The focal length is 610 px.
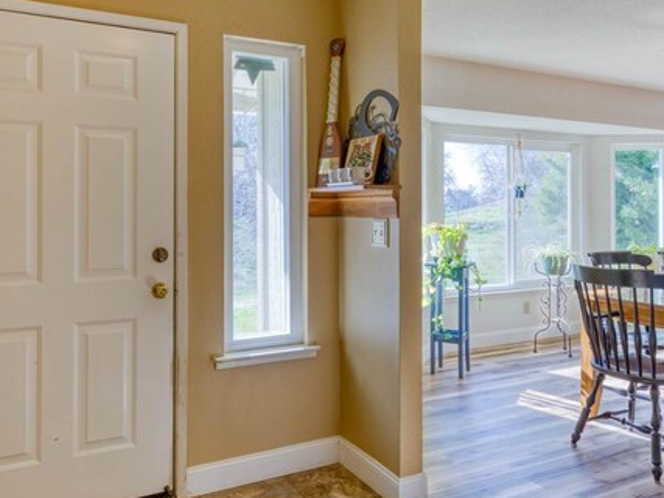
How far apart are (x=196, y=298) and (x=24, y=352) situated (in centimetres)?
66

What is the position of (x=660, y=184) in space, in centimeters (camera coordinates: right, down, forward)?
(327, -64, 584)

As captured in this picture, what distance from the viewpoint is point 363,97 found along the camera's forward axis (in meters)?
2.69

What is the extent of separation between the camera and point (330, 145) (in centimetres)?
278

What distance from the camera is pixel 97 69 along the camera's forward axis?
243 cm

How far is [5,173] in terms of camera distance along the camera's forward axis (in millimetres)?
2317

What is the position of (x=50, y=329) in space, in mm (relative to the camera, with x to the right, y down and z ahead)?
(-1069, 304, 2398)

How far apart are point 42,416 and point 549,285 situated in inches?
176

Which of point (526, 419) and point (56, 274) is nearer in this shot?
point (56, 274)

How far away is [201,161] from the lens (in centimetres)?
263

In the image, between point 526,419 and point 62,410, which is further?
point 526,419

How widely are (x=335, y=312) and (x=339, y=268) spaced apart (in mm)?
210

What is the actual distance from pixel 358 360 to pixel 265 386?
0.44 metres

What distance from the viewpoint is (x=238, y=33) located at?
8.81 ft

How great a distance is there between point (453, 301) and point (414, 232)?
9.27ft

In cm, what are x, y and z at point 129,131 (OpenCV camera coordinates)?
(-81, -47, 249)

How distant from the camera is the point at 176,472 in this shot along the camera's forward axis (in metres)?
2.62

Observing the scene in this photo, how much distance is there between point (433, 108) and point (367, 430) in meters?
2.47

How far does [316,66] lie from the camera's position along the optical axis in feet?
9.28

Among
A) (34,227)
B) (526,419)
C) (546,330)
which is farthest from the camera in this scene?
(546,330)

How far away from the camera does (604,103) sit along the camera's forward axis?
16.2 ft

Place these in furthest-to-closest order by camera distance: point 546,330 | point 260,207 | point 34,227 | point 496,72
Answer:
point 546,330 → point 496,72 → point 260,207 → point 34,227

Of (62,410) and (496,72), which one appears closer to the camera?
(62,410)
